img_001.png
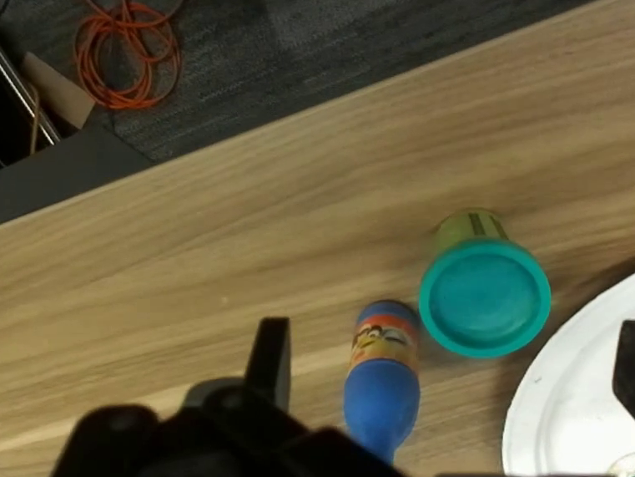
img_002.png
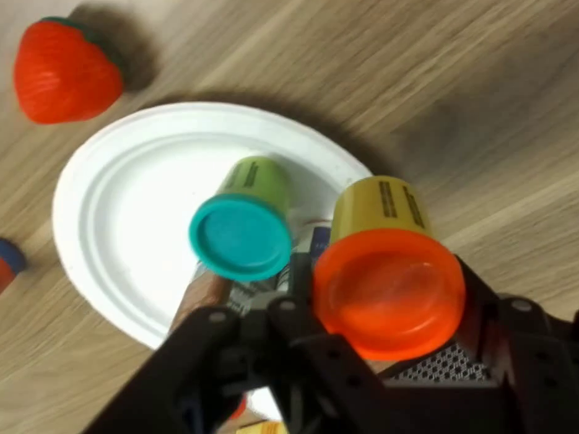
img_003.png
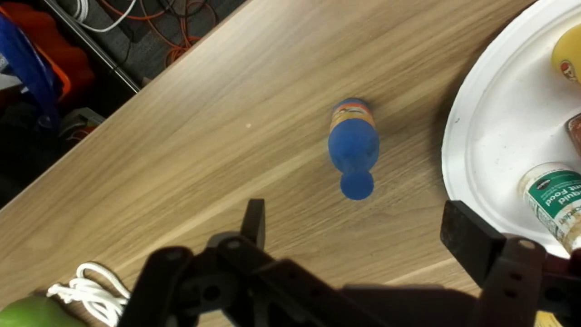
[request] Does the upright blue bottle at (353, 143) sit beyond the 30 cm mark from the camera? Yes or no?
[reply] no
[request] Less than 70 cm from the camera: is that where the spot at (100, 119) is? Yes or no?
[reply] no
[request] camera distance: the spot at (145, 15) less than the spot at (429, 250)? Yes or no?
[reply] no
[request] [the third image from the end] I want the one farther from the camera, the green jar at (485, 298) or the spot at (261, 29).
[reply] the spot at (261, 29)
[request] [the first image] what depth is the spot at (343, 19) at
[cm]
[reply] approx. 131 cm
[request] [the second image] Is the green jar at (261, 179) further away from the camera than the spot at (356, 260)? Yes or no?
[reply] yes
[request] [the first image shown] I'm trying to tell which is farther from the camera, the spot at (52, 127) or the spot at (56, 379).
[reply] the spot at (52, 127)
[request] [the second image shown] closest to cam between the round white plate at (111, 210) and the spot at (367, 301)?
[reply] the spot at (367, 301)
